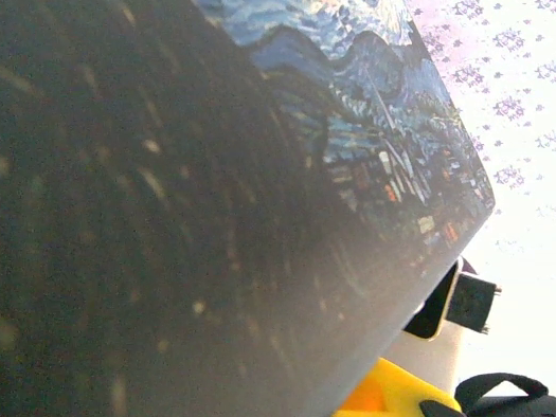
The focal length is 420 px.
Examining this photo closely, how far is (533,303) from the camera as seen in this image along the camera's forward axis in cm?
70.7

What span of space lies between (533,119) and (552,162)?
0.260 feet

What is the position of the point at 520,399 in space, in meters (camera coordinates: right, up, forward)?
(0.135, -0.106, 0.234)

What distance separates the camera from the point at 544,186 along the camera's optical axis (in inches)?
27.59

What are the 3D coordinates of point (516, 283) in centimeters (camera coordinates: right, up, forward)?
(40.4, -12.6, 71.0)

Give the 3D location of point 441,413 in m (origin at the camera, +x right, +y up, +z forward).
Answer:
(0.023, -0.029, 0.060)

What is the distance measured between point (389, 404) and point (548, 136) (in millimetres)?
786

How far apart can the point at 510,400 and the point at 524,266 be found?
1.825ft

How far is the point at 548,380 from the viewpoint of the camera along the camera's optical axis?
0.707m

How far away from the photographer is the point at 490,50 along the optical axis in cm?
70.7

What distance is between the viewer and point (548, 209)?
2.299 feet

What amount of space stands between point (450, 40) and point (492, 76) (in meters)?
0.095

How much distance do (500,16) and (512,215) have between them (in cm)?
34.0

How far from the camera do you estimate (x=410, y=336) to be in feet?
0.638

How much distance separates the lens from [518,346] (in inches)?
28.02

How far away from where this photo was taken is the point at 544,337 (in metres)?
0.706

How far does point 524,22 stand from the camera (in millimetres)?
697
